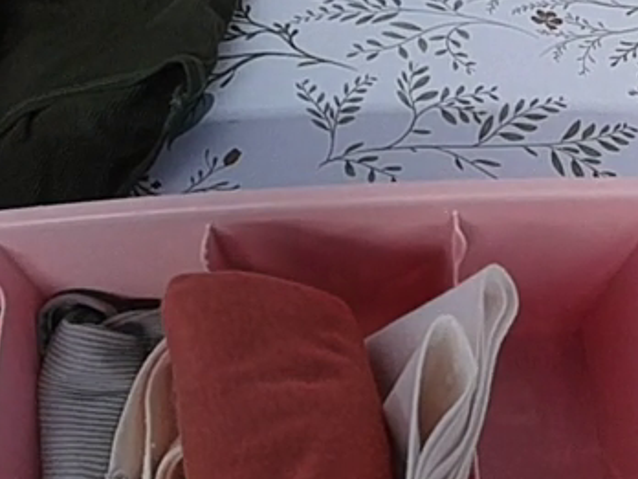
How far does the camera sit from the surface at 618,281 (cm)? about 17.7cm
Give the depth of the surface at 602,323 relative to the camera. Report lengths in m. about 0.190m
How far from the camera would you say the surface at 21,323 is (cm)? about 15.9cm
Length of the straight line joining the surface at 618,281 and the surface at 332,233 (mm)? about 93mm
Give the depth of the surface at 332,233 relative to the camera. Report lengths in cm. about 15.3cm
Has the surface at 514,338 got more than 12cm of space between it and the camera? yes
